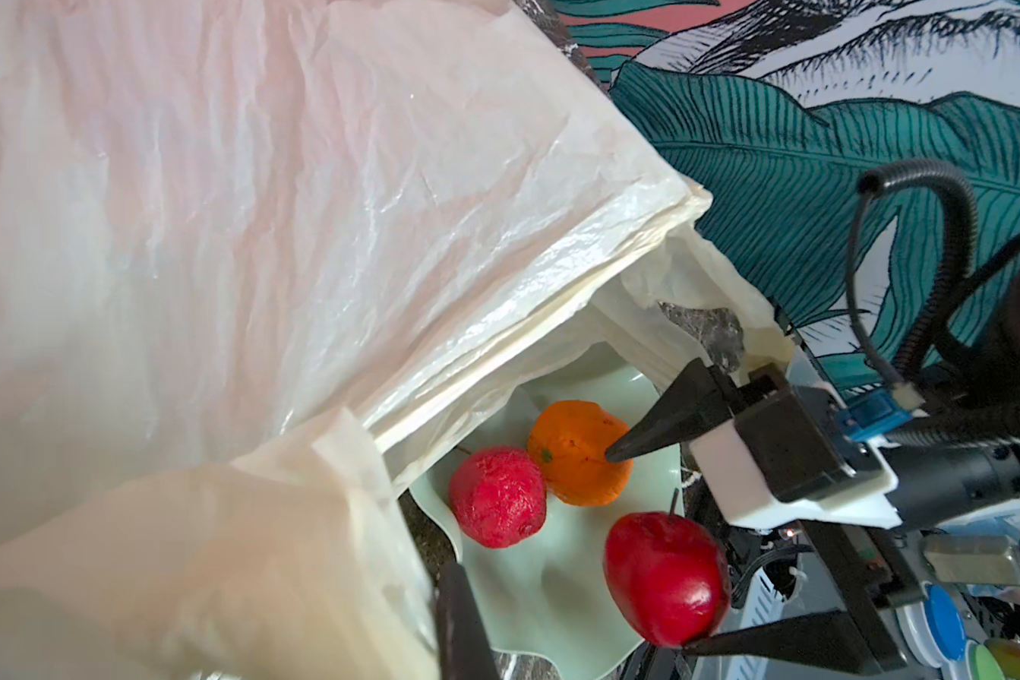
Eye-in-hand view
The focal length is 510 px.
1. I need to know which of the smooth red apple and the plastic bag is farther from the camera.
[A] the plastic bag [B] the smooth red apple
B
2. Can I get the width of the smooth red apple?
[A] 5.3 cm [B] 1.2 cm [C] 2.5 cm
A
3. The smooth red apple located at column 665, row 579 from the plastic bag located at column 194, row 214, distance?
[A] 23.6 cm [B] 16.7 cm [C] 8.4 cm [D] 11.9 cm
A
